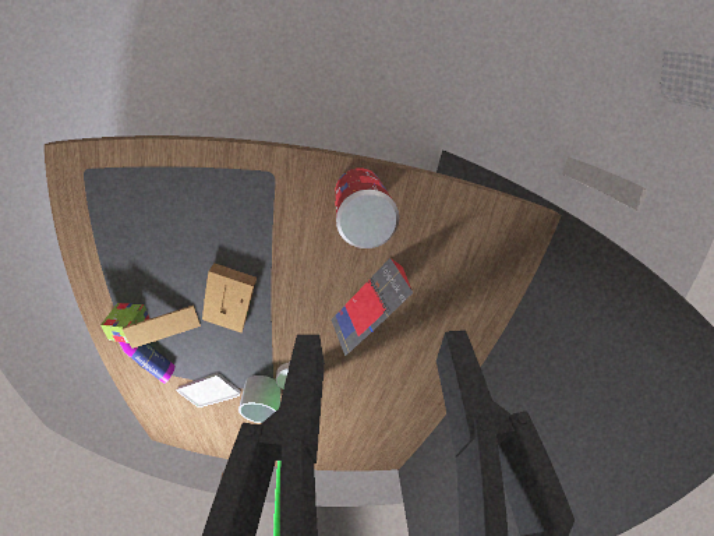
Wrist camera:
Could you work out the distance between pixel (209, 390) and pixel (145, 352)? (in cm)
19.0

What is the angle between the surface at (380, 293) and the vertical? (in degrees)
21

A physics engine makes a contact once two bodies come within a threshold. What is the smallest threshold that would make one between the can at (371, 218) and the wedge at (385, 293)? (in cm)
8.8

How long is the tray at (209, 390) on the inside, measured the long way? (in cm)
16.5

